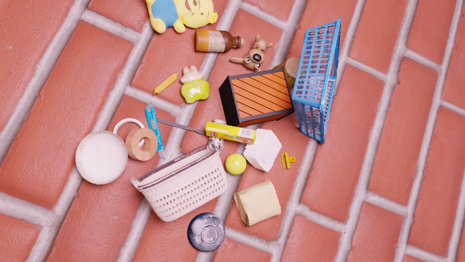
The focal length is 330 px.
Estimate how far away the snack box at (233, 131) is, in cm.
98.5
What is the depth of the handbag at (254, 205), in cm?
100.8
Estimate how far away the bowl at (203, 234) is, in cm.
96.8
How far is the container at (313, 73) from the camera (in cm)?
98.4
